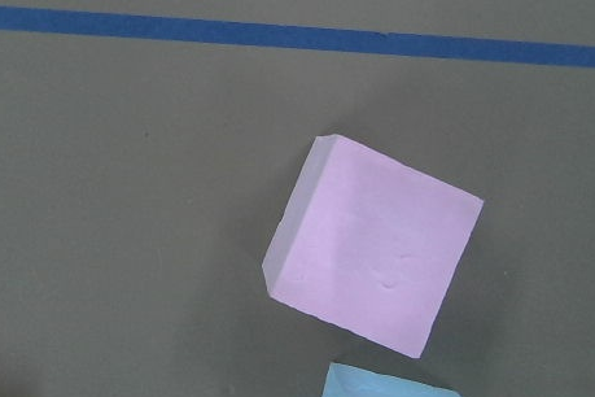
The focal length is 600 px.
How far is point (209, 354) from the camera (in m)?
0.269
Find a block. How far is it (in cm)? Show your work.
Location: (372, 232)
Edge pixels: (335, 323), (402, 164)
Apparent span = sqrt((402 - 335)^2 + (323 - 164)^2) = 173 px
Actual span ≈ 6.2 cm
Depth = focal length * actual span / apparent span = 600 * 6.2 / 173 = 21.5 cm
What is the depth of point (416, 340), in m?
0.218
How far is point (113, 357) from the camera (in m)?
0.265
